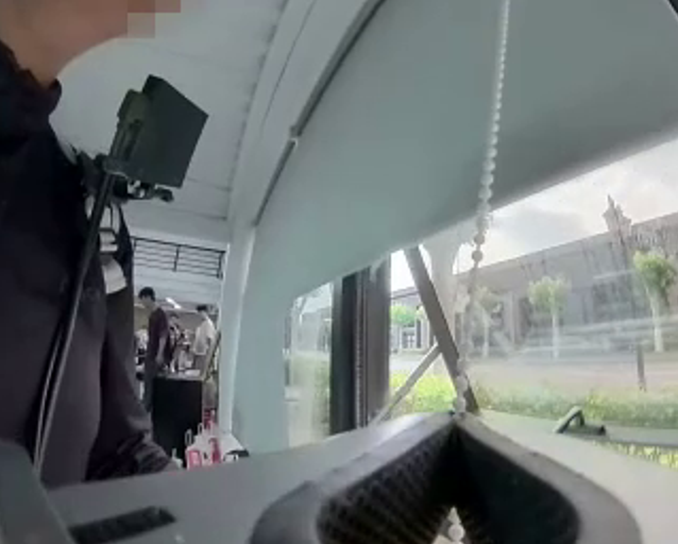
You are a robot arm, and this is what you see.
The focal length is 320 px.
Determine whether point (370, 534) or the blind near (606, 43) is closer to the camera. Point (370, 534).
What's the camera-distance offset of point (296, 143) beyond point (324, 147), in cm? Approx. 60.2 centimetres.
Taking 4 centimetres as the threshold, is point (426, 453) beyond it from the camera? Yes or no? Yes.
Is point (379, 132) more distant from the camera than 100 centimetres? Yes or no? No.
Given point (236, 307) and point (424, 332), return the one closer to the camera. Point (424, 332).
